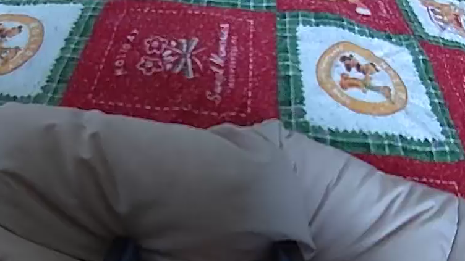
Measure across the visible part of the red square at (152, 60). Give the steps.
Physical size ≈ 9.4 cm
Edge pixels: (81, 53), (275, 74)
Size in the image = √((275 − 81)² + (74 − 53)²) = 195 px
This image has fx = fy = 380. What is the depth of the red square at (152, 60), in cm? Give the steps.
Distance from the camera = focal length × physical size ÷ size in the image = 380 × 9.4 ÷ 195 = 18.3 cm
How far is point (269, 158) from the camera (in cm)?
11.8
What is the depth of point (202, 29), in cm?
18.9
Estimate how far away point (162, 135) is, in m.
0.116
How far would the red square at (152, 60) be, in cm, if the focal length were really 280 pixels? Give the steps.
Distance from the camera = focal length × physical size ÷ size in the image = 280 × 9.4 ÷ 195 = 13.5 cm
